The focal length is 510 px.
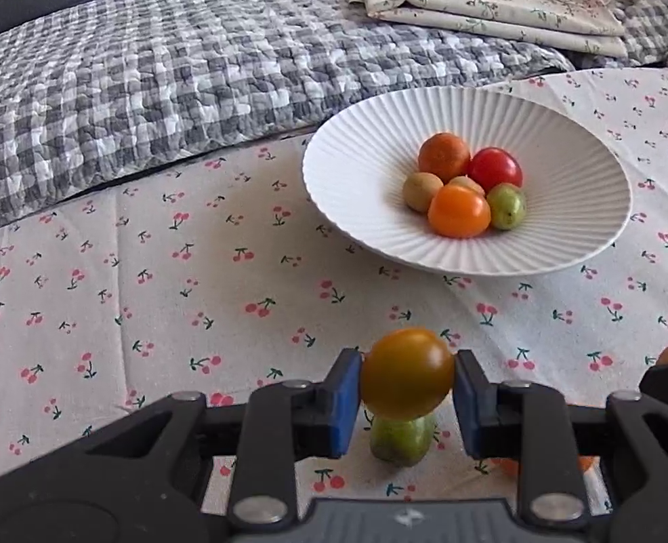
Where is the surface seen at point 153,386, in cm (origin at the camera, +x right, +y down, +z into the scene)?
(-10.0, 6.3, 26.0)

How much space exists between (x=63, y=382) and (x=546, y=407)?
268 millimetres

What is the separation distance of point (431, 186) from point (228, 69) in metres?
0.225

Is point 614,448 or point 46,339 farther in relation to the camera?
point 46,339

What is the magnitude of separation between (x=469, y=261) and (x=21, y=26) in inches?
32.51

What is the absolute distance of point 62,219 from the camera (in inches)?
14.68

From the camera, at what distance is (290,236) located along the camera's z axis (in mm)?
334

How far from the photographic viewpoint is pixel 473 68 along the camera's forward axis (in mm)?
445

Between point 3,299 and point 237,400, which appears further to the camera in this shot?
point 3,299

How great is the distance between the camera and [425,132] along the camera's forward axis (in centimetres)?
37.3

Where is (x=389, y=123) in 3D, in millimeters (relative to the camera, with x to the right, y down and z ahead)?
(41, -112, 371)

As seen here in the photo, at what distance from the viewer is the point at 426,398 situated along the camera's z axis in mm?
148

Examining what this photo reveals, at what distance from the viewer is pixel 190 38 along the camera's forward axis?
1.488 feet

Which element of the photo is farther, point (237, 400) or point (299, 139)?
point (299, 139)

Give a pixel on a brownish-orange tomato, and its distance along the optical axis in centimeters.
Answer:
(407, 381), 14.7 centimeters

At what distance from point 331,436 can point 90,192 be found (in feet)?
1.225

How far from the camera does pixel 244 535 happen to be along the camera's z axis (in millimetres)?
57

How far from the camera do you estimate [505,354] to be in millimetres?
252
